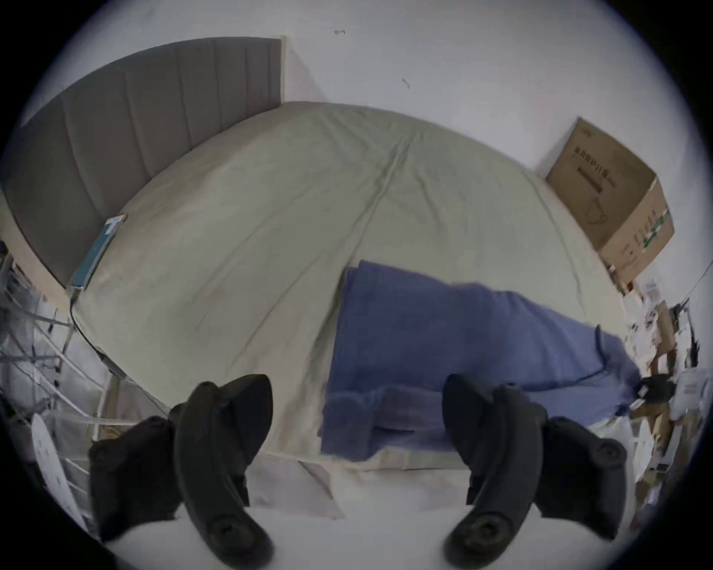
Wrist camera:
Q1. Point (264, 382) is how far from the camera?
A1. about 8.9 cm

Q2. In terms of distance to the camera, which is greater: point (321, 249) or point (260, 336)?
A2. point (321, 249)

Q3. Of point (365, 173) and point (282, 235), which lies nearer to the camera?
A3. point (282, 235)

